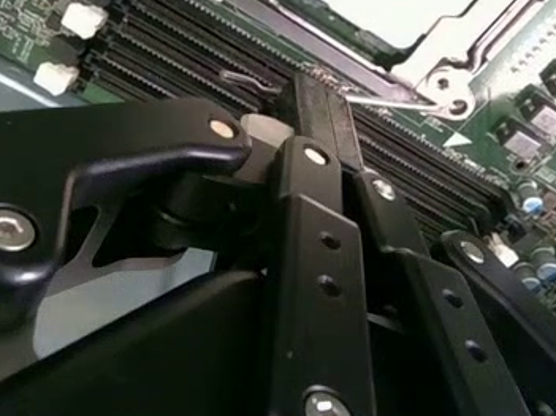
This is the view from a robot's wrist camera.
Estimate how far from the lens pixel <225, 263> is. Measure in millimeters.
Around 111 millimeters.
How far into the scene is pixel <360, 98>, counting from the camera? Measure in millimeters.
Around 188 millimeters.
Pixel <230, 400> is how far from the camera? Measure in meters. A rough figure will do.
Around 0.07 meters.
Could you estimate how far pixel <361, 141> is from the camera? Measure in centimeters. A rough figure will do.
Around 20 centimeters.
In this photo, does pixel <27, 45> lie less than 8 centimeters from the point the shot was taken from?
No.
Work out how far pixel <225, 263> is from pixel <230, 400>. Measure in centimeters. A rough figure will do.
Around 4 centimeters.
